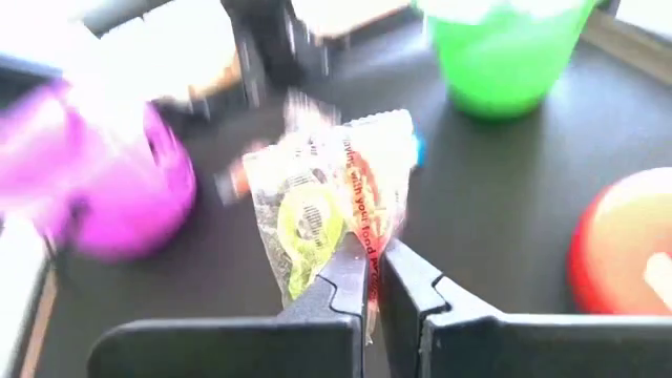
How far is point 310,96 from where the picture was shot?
0.46 meters

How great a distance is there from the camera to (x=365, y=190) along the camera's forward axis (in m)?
0.10

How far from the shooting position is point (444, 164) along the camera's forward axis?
34.4 cm

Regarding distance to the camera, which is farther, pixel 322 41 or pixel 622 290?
pixel 322 41

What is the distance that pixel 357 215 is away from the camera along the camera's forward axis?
0.10m

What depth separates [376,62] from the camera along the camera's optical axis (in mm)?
466

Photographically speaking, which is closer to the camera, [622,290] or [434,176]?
[622,290]

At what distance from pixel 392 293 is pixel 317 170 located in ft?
0.15

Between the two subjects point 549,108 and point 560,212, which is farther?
point 549,108

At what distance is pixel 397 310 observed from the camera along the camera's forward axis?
7.5 centimetres

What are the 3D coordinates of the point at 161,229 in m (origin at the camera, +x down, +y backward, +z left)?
(0.044, -0.372, 0.200)

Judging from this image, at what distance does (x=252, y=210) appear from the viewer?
1.233ft

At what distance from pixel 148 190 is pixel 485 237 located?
0.32 m

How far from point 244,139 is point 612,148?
0.40 m

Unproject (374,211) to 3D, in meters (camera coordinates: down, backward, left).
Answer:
(0.006, -0.099, -0.009)

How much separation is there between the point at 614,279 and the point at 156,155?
397 millimetres

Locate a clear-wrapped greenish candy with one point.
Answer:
(319, 214)

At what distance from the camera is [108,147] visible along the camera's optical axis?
28.7cm
